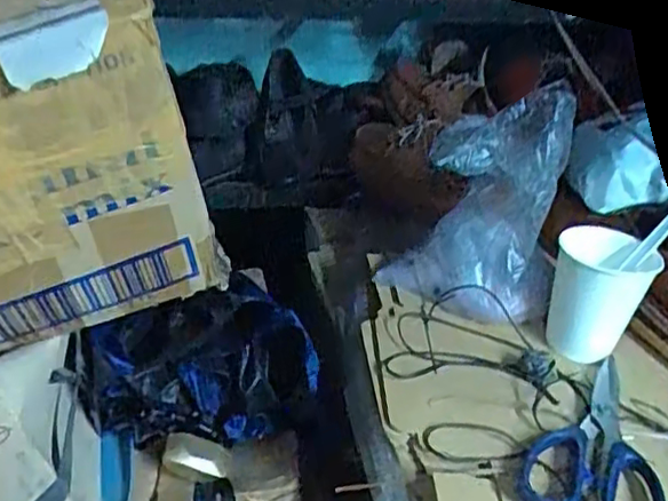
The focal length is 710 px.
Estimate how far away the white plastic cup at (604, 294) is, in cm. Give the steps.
Opposite edges: (594, 225), (594, 363)
Actual size: about 10.6 cm
Size in pixels = 363 - 225 = 138 px
Depth = focal length * actual size / size in pixels = 710 * 10.6 / 138 = 54.5 cm
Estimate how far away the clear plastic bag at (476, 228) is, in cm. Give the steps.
Opposite edges: (555, 81), (518, 324)
Actual size: about 19.6 cm
Size in pixels = sqrt((555 - 518)^2 + (324 - 81)^2) = 246 px
Depth = focal length * actual size / size in pixels = 710 * 19.6 / 246 = 56.6 cm
